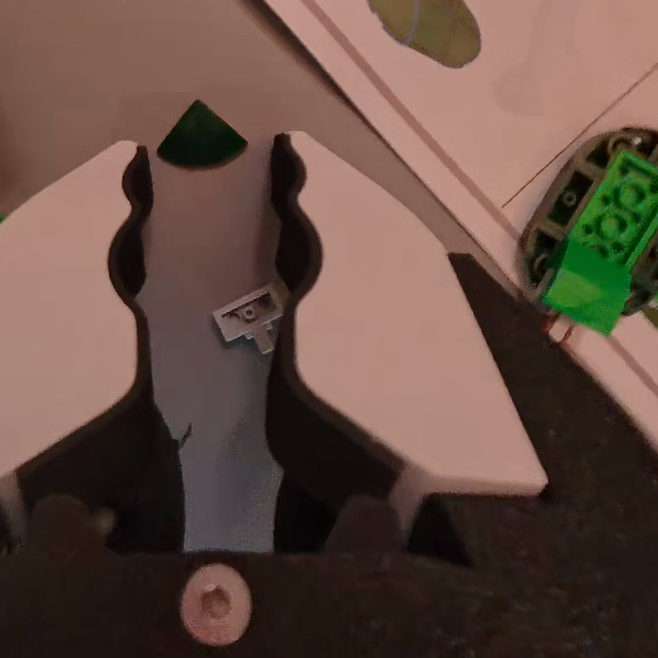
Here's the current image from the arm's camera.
Of the surface at <558, 356> and the surface at <391, 190>, is the latter farther from the camera?
Yes
Of the surface at <415, 32> and the surface at <652, 632>, is the latter farther from the camera?
No
Find the distance between the surface at <521, 477> and the camera.
Approximately 7.3 cm
What's the depth of the surface at <121, 293> in this frame?
Approximately 8.2 cm
Quick check: how far is the surface at <521, 477> from the surface at <558, 356>?
Approximately 2.0 cm
For the log: distance between the surface at <391, 190> and the surface at <121, 293>?
Approximately 8.4 cm
